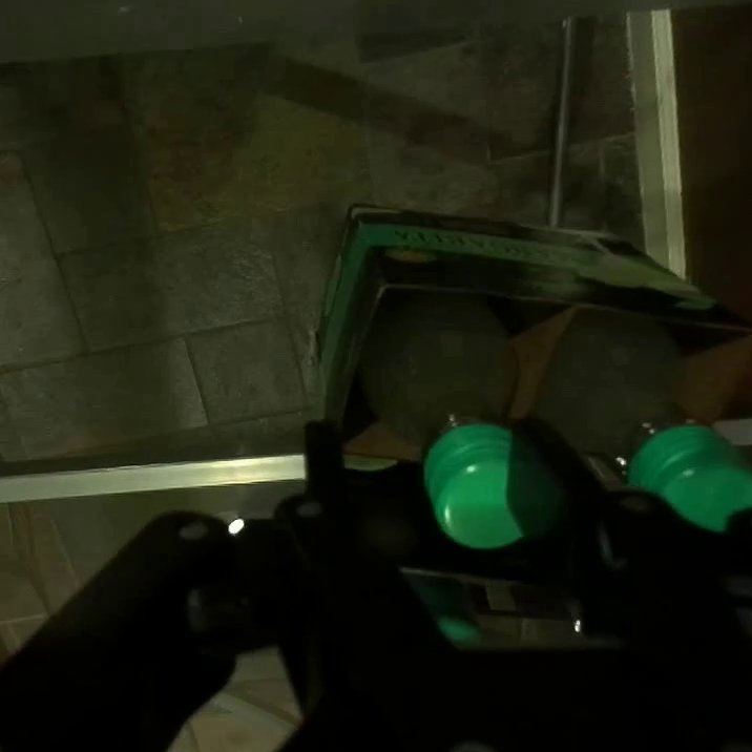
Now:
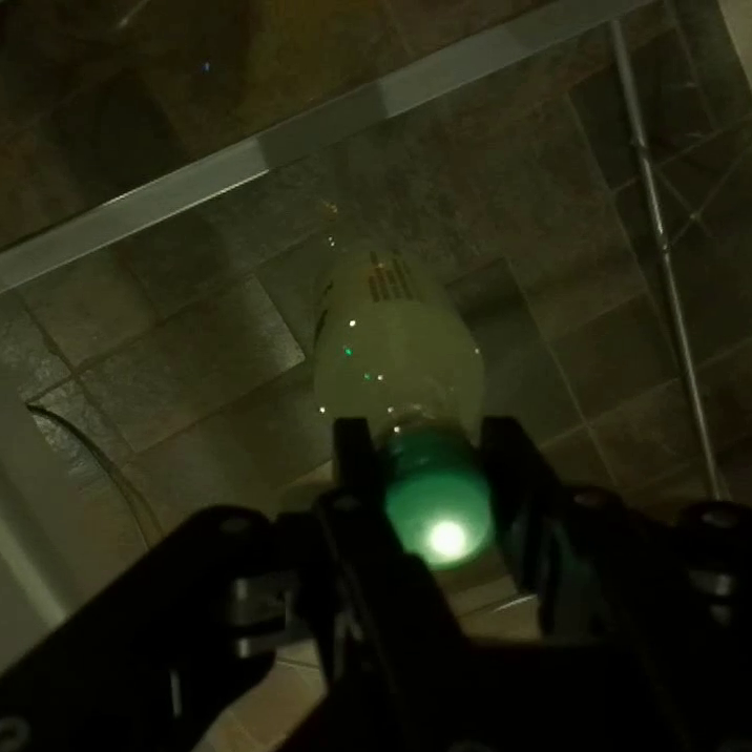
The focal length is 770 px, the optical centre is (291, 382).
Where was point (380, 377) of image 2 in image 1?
moved
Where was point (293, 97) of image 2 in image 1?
[263, 202]
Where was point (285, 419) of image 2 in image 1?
hidden
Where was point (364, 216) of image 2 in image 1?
[295, 321]
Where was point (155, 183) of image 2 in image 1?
[50, 475]
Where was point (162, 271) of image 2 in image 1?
[99, 310]
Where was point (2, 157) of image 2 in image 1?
out of view
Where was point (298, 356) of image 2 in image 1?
[201, 419]
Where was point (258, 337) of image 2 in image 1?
[170, 393]
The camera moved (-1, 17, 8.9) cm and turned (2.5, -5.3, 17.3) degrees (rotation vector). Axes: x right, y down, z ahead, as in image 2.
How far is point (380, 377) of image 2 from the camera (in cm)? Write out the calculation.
Same point in image 1: it moved, so can't triangulate
Depth by eye ≈ 18.9 cm
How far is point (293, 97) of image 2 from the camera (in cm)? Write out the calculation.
Same point in image 1: (263, 202)
Lens distortion: small
With the camera's turn undone = (263, 202) rotated by (-2.5, 5.3, -17.3) degrees = (286, 243)
Disparity in y = 243 - 97 = 146 px
Pixels from centre = 243 - 382 = -139 px
Depth = (focal length * move down - pixels from centre * move ahead) / disparity = (770 * 17 - (-139) * 8.9) / 146 = (13090 - (-1237.1)) / 146 = 14327.1 / 146 = 98.1 cm
